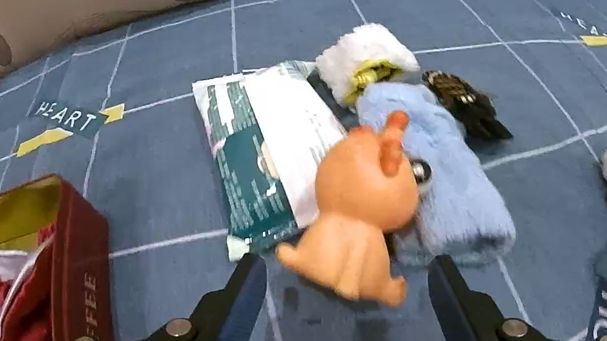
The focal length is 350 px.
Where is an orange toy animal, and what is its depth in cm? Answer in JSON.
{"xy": [366, 185], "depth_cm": 13.1}
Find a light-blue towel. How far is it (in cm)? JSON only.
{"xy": [462, 219], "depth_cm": 15.0}
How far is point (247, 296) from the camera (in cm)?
9.5
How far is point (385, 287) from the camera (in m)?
0.135
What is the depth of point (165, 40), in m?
0.296
